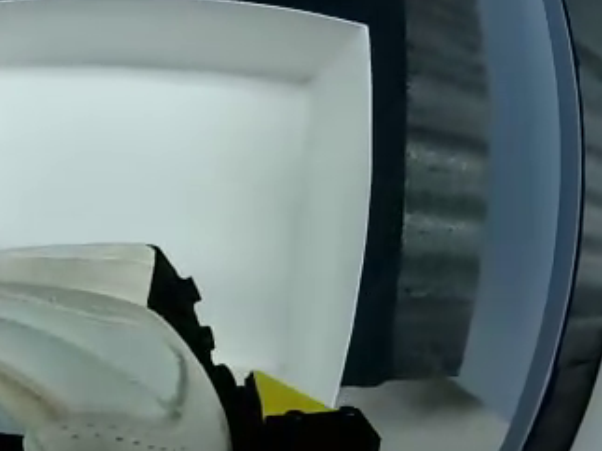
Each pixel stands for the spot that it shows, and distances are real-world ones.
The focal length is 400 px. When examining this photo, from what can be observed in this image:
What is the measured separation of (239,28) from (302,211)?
0.605 ft

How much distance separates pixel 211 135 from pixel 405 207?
0.725ft

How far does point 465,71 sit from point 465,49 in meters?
0.03

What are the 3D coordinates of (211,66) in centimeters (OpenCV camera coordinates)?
(-8.1, -15.4, 35.1)

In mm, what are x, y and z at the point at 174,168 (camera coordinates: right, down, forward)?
(-119, -54, 356)

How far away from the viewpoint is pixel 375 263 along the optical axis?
1.379 ft

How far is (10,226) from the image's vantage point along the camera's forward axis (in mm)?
314

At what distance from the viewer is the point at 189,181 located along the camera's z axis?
14.20 inches

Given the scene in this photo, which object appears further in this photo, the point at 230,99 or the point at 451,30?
the point at 451,30

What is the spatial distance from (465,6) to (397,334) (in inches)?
17.01

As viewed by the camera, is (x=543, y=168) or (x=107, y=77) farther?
(x=543, y=168)

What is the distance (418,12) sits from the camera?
426 millimetres

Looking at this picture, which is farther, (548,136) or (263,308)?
(548,136)

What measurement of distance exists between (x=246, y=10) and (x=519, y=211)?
0.57 meters

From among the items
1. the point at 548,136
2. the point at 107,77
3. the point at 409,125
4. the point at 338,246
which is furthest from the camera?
the point at 548,136

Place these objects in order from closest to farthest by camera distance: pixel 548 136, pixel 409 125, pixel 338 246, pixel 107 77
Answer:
pixel 338 246 → pixel 107 77 → pixel 409 125 → pixel 548 136

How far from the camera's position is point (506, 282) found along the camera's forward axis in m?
0.62

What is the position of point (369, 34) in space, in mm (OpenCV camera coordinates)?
(87, -214, 408)

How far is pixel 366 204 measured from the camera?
25.7cm

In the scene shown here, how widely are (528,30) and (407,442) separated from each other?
4.615ft

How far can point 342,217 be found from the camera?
11.36 inches

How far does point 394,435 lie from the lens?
1.32 meters

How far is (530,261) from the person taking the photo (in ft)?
2.00
